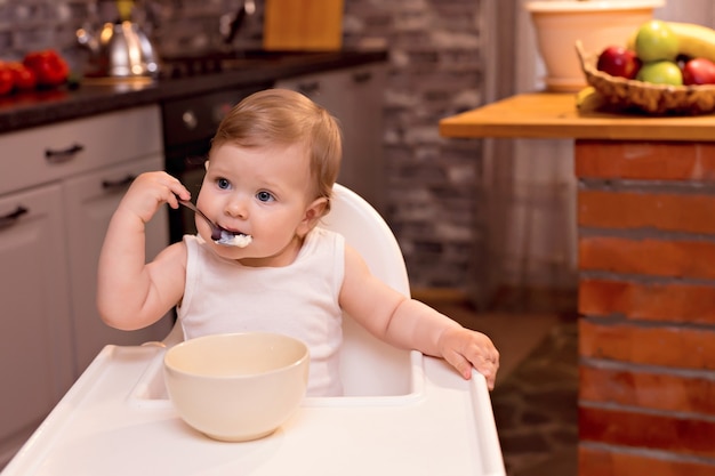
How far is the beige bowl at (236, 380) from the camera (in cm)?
92.9
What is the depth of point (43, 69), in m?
2.756
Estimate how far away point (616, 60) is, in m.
2.109
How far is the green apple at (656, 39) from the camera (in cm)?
205.7
